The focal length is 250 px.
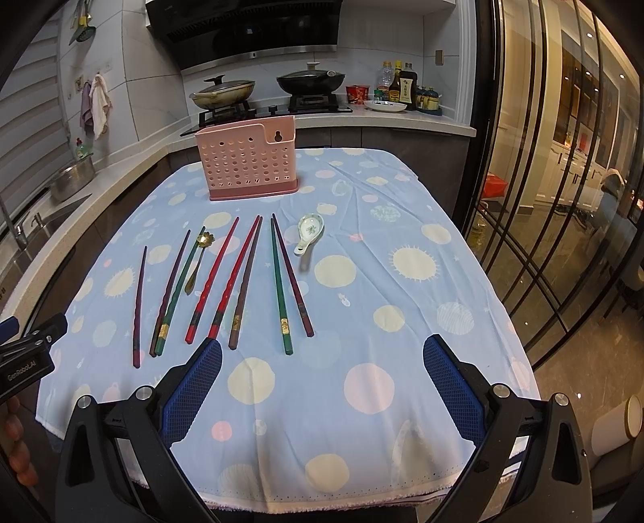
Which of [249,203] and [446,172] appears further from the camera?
[446,172]

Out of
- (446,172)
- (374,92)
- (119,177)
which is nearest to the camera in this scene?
(119,177)

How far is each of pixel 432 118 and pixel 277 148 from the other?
88.2 cm

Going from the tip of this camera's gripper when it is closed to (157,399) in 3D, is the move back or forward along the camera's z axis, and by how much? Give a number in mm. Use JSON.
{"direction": "back", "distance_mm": 66}

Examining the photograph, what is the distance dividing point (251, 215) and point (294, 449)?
35.5 cm

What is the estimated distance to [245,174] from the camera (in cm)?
43.0

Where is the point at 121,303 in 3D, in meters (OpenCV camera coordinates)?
(-0.292, 0.047, 0.270)

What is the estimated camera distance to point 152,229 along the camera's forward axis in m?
0.40

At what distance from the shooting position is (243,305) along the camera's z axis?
0.885 ft

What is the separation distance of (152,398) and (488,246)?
1.29 m

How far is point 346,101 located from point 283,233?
3.961ft

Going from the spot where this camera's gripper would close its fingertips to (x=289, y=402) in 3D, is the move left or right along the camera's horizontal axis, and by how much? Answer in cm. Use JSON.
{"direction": "left", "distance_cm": 3.1}

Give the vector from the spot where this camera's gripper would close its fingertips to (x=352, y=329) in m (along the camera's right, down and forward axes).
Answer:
(0.028, 0.023, 0.118)

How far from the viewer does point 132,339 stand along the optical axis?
0.754ft

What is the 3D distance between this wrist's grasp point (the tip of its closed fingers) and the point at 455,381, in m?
0.07

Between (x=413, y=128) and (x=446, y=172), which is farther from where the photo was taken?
(x=446, y=172)

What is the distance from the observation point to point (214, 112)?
944mm

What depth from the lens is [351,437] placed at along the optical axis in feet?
0.55

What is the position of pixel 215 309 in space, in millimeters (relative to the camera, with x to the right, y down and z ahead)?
(-125, 45, 267)

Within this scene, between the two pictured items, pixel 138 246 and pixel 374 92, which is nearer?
pixel 138 246

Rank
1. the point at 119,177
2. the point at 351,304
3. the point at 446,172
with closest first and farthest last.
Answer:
the point at 351,304
the point at 119,177
the point at 446,172

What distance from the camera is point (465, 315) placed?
25.1 centimetres

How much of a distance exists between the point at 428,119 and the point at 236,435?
116.4 cm

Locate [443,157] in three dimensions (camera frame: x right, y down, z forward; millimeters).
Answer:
(530, -501, 929)

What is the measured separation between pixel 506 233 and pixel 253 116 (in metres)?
1.17

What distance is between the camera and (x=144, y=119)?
29.14 inches

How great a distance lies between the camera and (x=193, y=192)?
19.59 inches
